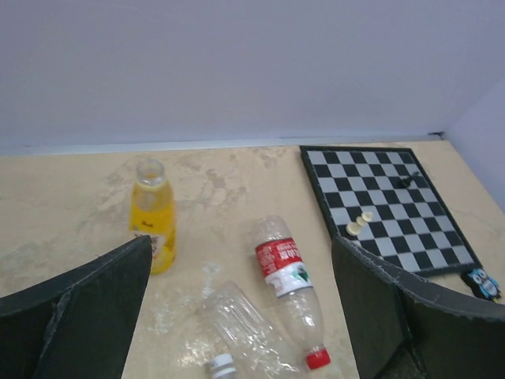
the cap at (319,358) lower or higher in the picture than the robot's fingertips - lower
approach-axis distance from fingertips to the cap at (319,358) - 2.5 centimeters
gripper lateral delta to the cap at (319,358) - right by 9.2 centimeters
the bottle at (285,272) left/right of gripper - right
